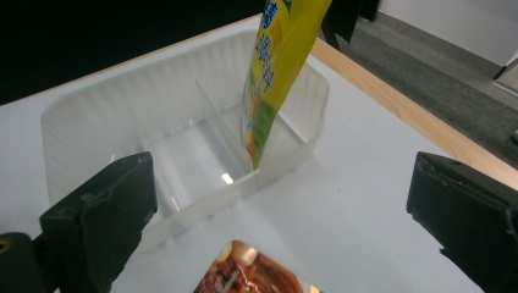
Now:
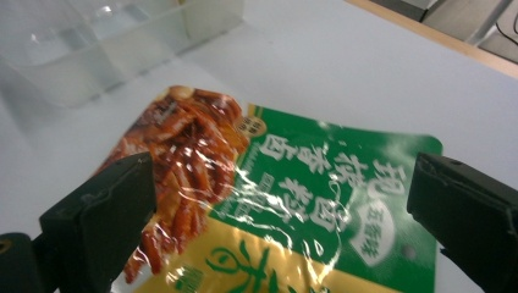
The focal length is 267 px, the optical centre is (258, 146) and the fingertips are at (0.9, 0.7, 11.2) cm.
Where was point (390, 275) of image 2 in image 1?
out of view
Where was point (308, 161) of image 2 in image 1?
out of view
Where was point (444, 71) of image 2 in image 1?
out of view
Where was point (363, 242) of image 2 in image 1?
out of view
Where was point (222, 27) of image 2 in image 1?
[291, 166]
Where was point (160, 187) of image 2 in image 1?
out of view
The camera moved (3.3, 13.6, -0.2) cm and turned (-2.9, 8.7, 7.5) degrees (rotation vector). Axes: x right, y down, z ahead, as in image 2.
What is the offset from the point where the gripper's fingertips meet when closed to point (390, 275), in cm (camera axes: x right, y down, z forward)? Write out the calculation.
In image 1: out of view, so can't triangulate
Estimated depth ≈ 14.8 cm
Right of the camera ≈ 7.4 cm
Down from the camera ≈ 7.3 cm
From the fingertips = (right, down, depth) - fingertips = (7.4, 7.3, 14.8) - (0.9, 0.7, 11.2) = (6.5, 6.6, 3.6) cm
Would the fingertips close on that exact spot? no
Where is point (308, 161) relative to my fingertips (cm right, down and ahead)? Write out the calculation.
In image 1: out of view, so can't triangulate
Estimated depth ≈ 19.0 cm
Right of the camera = (x - centre x) * depth / focal length = (308 - 258) * 19.0 / 267 = 3.6 cm
Down from the camera = (y - centre y) * depth / focal length = (161 - 146) * 19.0 / 267 = 1.1 cm
From the fingertips = (right, down, depth) - fingertips = (3.6, 1.1, 19.0) - (0.9, 0.7, 11.2) = (2.7, 0.4, 7.8) cm
Would the fingertips close on that exact spot? no
